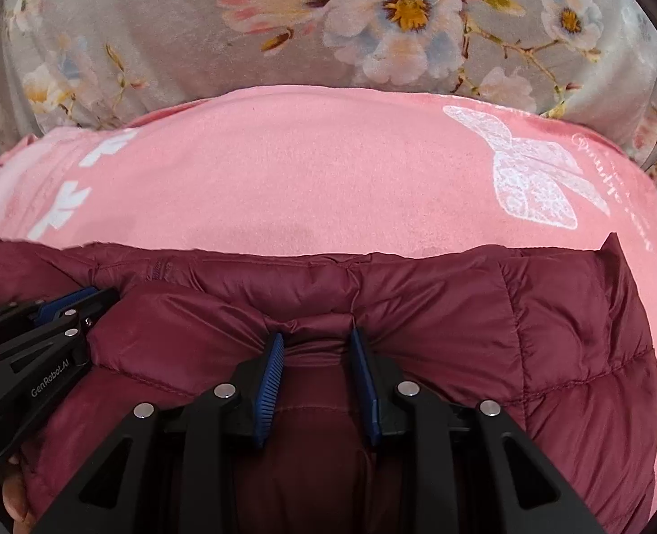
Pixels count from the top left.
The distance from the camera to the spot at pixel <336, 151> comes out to 9.5 inches.
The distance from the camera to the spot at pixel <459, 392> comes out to 3.5 inches.
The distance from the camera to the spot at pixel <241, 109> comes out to 11.9 inches.
